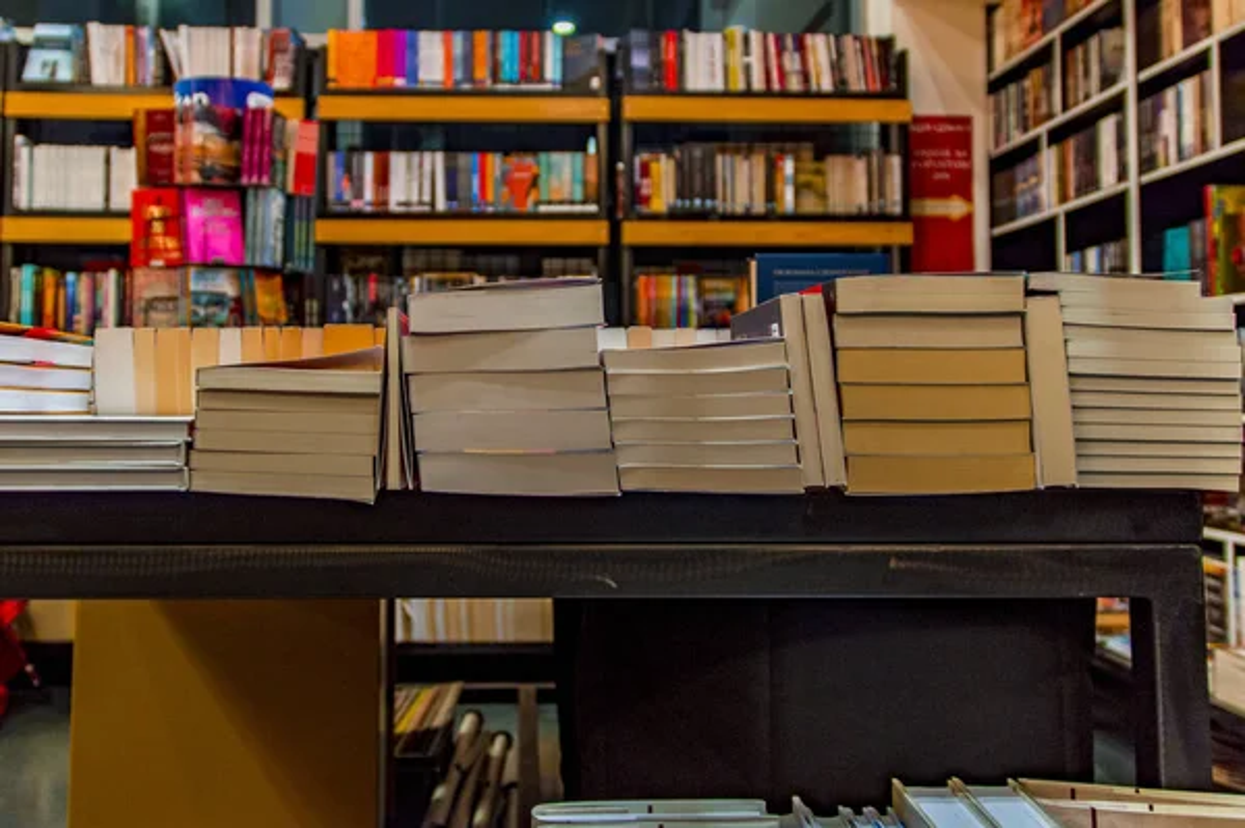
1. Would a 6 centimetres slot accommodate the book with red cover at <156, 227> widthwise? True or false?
false
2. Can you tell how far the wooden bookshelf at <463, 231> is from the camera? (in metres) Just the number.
4.002
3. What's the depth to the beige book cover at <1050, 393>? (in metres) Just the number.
1.393
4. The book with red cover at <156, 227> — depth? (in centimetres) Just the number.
330.9
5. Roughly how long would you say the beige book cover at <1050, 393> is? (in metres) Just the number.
0.199
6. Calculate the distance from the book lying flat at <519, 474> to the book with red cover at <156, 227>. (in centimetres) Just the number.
226.3
